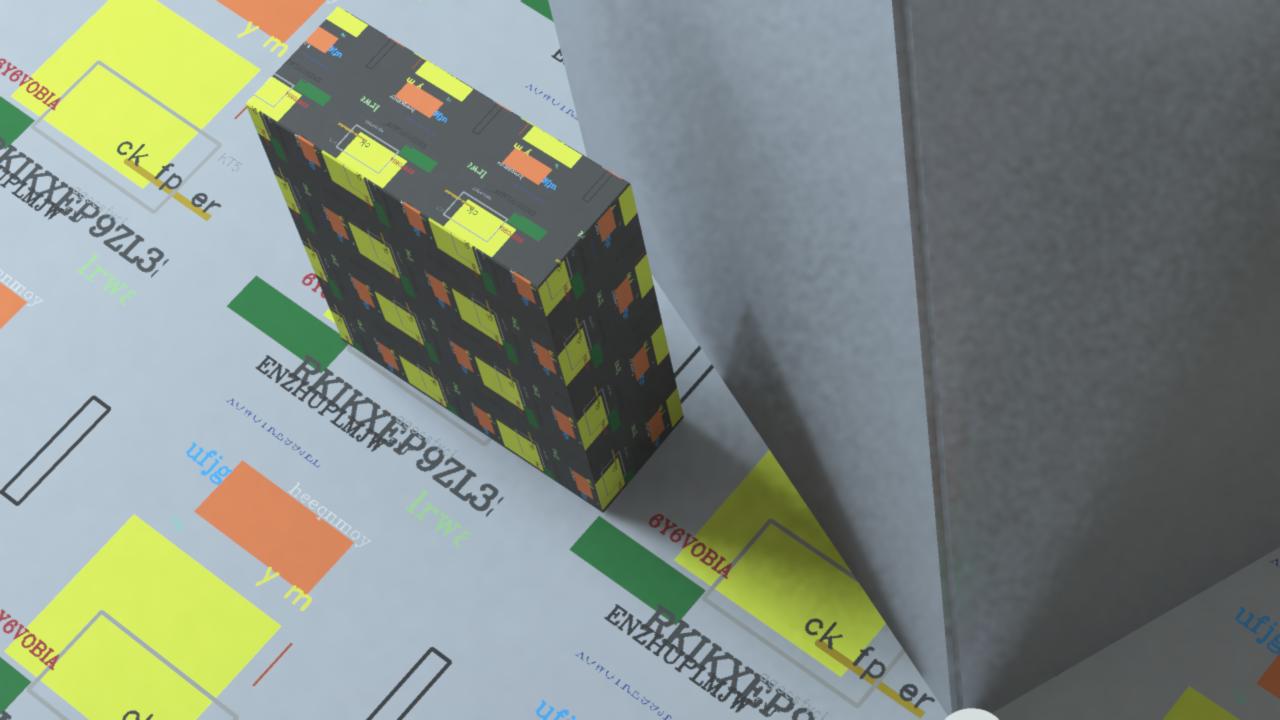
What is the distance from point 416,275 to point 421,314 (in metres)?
0.044

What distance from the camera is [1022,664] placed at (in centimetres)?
143.1

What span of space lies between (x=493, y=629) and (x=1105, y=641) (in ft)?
0.964

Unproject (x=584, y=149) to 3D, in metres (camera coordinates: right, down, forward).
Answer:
(-0.029, -0.111, 1.642)

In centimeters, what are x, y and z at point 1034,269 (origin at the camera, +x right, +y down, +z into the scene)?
(14.4, -3.3, 113.5)

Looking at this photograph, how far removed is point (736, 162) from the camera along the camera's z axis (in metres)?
1.280

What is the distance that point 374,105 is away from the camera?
140.3 centimetres

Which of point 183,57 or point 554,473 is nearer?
point 554,473

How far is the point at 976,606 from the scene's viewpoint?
135.1 cm

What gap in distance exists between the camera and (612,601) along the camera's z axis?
1511 mm

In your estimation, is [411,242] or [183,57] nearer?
[411,242]

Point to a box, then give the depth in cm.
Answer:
[473, 255], 136.7 cm

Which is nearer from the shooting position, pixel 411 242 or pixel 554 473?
pixel 411 242

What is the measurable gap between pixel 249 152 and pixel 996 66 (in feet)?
2.400

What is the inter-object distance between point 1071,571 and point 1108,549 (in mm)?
19

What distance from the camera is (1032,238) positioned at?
111.5 cm

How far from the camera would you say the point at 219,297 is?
5.327ft

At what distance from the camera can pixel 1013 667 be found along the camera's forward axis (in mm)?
1428
